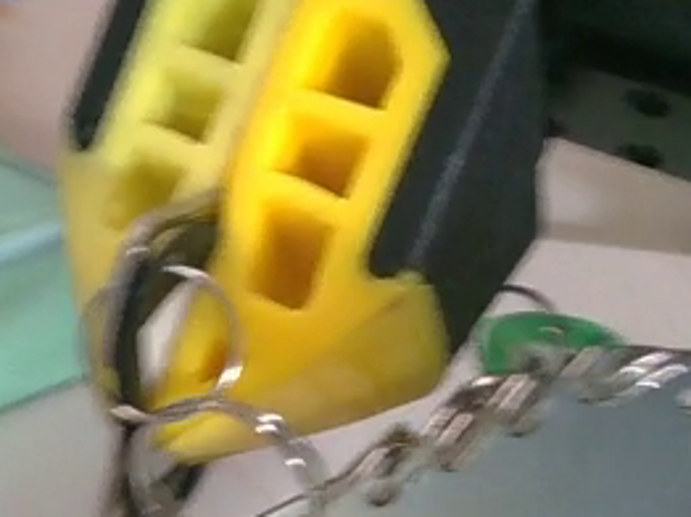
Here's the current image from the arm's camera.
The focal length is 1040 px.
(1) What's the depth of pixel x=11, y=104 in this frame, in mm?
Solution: 855 mm
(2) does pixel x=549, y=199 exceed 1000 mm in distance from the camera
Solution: no
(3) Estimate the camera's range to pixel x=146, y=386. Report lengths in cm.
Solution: 11.6 cm
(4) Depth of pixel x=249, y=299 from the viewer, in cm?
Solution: 11.7 cm
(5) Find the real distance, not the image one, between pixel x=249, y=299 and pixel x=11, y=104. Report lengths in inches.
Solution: 31.4 in
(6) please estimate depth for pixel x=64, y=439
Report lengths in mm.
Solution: 473 mm
